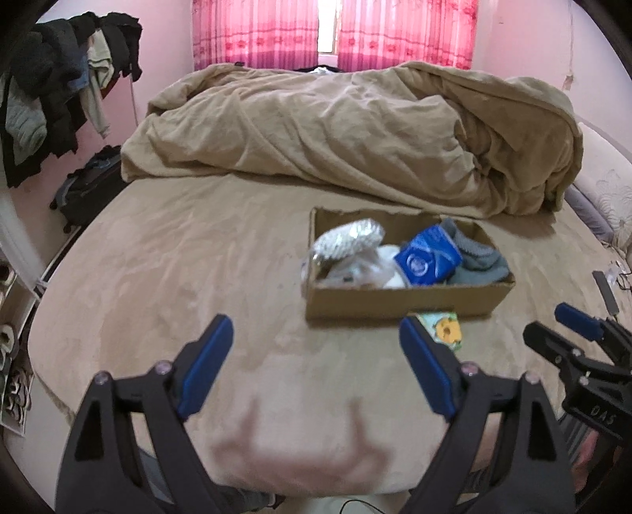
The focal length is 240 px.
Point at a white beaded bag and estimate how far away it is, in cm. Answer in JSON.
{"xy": [348, 239], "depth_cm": 24.6}
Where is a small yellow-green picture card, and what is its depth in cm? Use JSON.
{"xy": [444, 330], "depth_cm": 22.7}
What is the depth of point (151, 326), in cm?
23.6
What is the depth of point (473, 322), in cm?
26.3
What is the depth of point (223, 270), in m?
0.304
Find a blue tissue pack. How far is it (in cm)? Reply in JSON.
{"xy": [428, 259], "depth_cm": 26.2}
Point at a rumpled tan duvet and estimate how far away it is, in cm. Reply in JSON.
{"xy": [355, 131], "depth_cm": 40.0}
